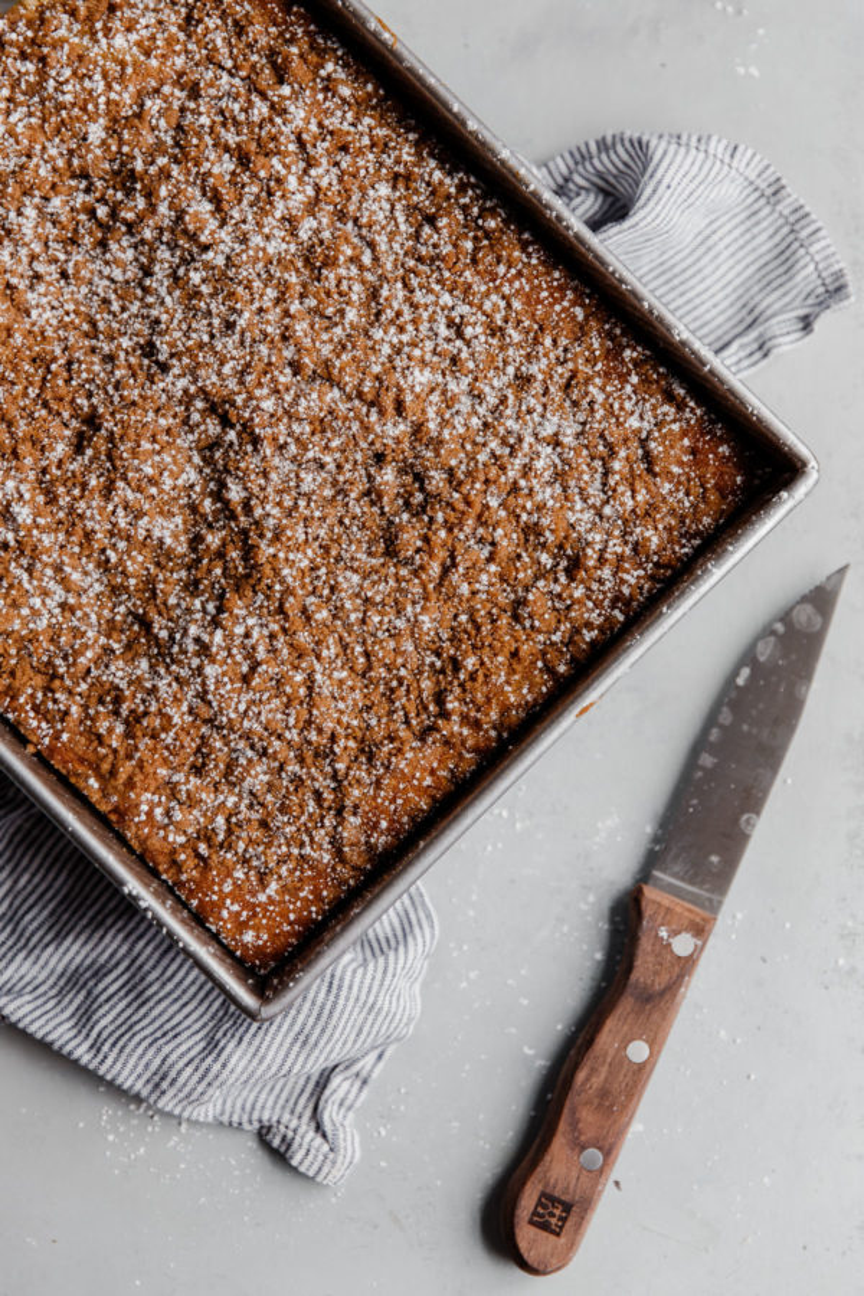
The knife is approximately 22 mm in width.
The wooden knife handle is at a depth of 498 mm.
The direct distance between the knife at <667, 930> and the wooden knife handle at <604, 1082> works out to 49 mm.
